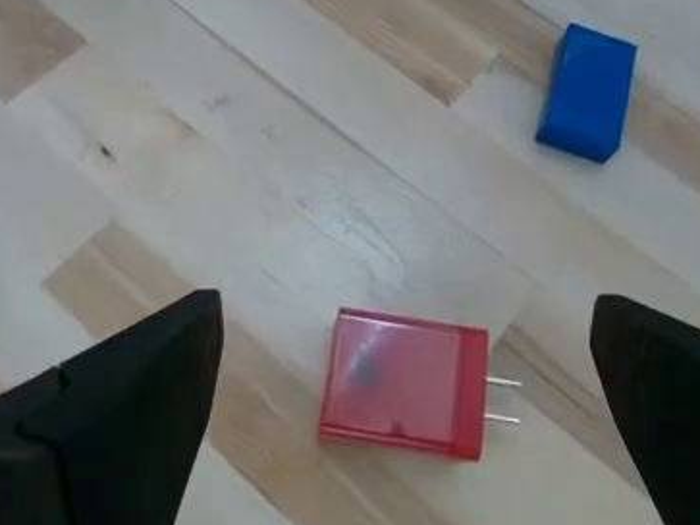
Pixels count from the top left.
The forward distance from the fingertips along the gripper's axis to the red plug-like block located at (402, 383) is 8.7 cm.
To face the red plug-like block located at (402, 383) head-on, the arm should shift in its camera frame down.
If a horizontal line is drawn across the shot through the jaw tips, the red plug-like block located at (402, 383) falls below it.
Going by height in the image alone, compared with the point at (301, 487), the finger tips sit higher.
